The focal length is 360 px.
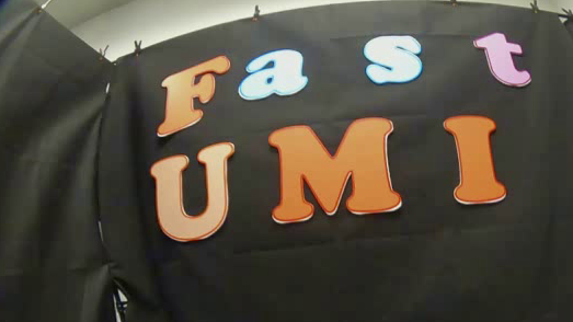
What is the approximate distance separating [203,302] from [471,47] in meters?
1.477

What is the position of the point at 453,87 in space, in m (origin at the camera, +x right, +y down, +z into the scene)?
(0.556, -0.333, 1.179)

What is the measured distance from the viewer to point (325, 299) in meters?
1.009

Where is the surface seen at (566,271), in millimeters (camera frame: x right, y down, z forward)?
(866, 355, 816)

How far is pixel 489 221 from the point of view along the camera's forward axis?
955 millimetres

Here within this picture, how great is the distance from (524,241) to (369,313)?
559 mm

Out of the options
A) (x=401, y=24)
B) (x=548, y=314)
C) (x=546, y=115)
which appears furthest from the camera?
(x=401, y=24)

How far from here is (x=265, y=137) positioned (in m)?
1.259

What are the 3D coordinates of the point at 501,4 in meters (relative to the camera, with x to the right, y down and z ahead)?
(0.856, -0.938, 1.348)

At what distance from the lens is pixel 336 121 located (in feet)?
3.980

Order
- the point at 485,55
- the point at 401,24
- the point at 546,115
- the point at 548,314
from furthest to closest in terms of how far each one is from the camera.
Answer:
the point at 401,24 → the point at 485,55 → the point at 546,115 → the point at 548,314

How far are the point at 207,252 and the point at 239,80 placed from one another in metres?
0.746

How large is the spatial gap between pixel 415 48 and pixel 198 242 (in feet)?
3.688

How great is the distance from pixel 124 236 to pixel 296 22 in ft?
3.938

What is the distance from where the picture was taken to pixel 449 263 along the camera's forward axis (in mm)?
939

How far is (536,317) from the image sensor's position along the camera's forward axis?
0.798 m

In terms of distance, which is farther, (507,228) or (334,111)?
(334,111)

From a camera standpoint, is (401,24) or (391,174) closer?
(391,174)

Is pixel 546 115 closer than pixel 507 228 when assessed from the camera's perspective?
No

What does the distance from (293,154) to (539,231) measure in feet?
2.798

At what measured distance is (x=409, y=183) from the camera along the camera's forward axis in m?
1.064

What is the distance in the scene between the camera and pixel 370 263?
100.4 cm

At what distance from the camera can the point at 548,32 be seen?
1.229m
